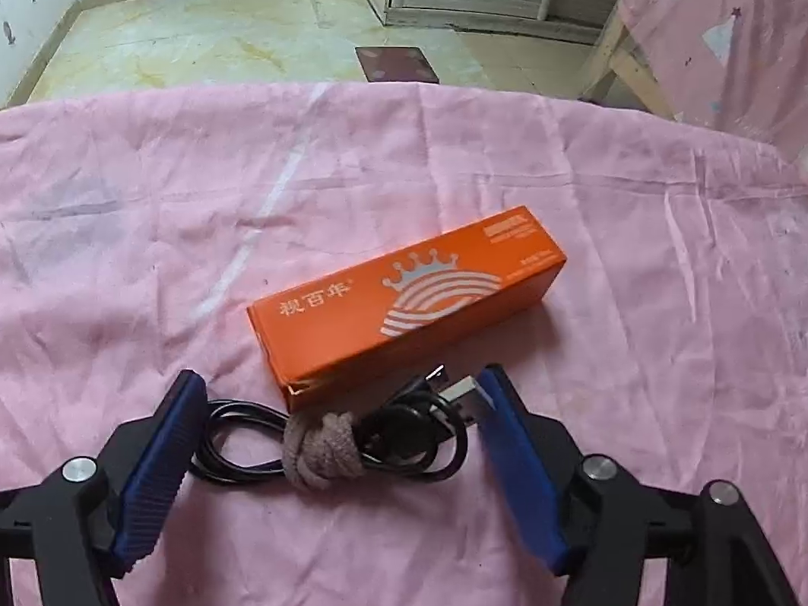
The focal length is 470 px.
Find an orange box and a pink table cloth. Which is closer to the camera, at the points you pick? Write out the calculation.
Orange box: at (350, 326), depth ≈ 11.5 cm
Pink table cloth: at (71, 254), depth ≈ 14.6 cm
Compare the depths: 11.5 < 14.6
Closer to the camera: orange box
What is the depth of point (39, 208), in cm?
15.7
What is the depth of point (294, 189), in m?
0.169
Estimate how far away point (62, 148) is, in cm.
17.5
